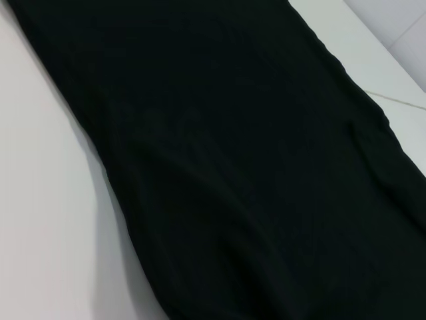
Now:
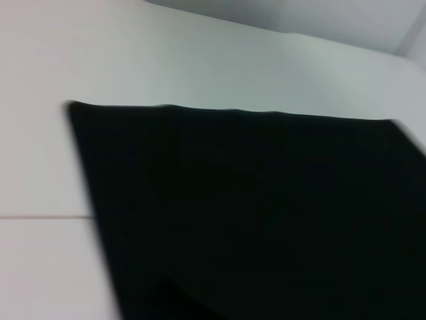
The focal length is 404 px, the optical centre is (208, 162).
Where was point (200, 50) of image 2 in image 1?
out of view
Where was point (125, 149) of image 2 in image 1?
out of view
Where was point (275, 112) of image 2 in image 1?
out of view
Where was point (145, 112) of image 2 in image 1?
out of view
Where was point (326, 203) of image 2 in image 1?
[215, 33]
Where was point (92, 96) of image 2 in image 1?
out of view
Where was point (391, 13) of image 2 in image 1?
out of view
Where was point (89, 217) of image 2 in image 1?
out of view
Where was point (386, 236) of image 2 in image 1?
[258, 67]
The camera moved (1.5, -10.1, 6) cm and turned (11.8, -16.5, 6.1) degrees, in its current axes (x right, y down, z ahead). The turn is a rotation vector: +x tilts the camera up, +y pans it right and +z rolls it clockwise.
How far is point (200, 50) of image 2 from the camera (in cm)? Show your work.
Same point in image 1: out of view, so can't triangulate
Depth ≈ 65.0 cm
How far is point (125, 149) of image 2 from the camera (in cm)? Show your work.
Same point in image 1: out of view, so can't triangulate
Depth ≈ 39.0 cm
